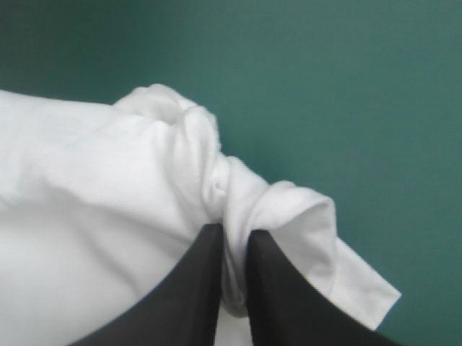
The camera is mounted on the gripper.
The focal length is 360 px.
finger alignment to the cloth at pixel (111, 187) (millimeters): left 49 / up 11
